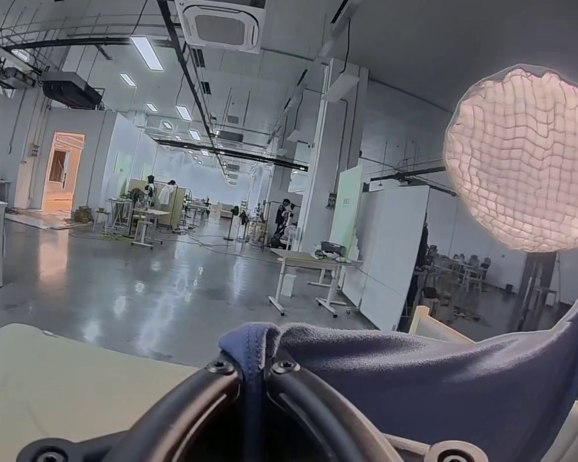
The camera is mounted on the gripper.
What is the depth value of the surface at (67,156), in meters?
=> Looks like 5.420 meters.
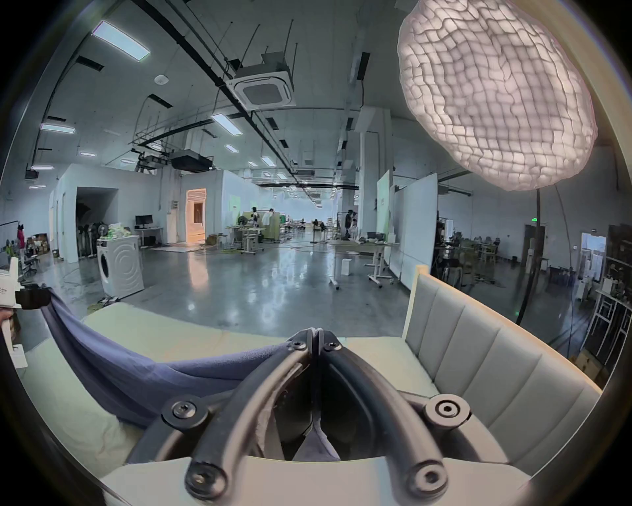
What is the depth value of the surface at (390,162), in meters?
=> Looks like 5.190 meters.
